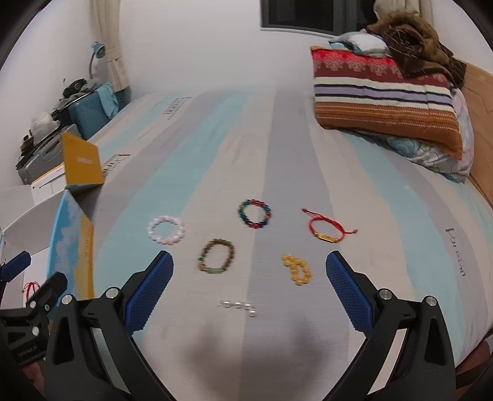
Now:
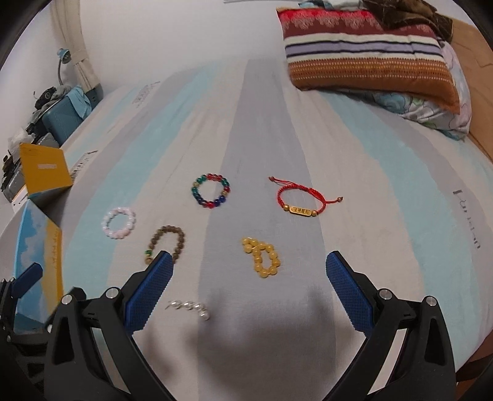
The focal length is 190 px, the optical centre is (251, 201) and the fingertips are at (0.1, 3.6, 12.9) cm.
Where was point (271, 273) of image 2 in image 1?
[304, 282]
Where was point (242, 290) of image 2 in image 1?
[282, 294]
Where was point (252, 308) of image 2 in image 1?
[289, 308]
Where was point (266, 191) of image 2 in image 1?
[300, 219]
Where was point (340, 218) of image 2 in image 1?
[355, 245]
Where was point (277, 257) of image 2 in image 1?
[309, 270]
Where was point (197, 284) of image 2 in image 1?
[247, 288]
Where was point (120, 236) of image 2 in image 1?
[169, 242]
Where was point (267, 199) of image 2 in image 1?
[301, 226]
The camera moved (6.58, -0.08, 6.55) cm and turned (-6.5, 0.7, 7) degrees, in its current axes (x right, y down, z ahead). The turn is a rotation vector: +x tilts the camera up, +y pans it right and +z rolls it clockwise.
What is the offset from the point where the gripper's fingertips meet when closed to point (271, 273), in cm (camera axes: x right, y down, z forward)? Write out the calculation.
In image 1: (304, 282)
Lens distortion: too large to triangulate
Depth by eye ≈ 20.1 cm
Right of the camera ≈ 2.3 cm
Down from the camera ≈ 8.0 cm
From the fingertips = (right, down, depth) − fingertips = (2.3, 8.0, 20.1) − (0.1, 3.6, 12.9) = (2.2, 4.4, 7.2) cm
Would the fingertips close on that exact spot? no
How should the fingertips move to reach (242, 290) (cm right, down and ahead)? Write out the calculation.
In image 1: (282, 294)
Lens distortion: too large to triangulate
Depth by eye ≈ 19.3 cm
Right of the camera ≈ -1.0 cm
Down from the camera ≈ 9.8 cm
From the fingertips = (right, down, depth) − fingertips = (-1.0, 9.8, 19.3) − (0.1, 3.6, 12.9) = (-1.1, 6.2, 6.4) cm
Would the fingertips close on that exact spot? no
